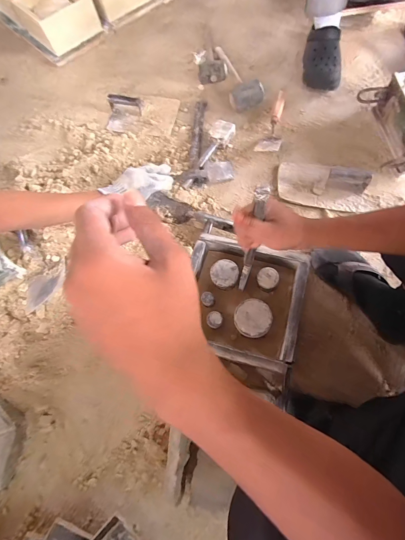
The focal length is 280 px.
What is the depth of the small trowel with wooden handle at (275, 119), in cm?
84.6
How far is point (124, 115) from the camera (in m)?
0.85
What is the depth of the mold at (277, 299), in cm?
59.4
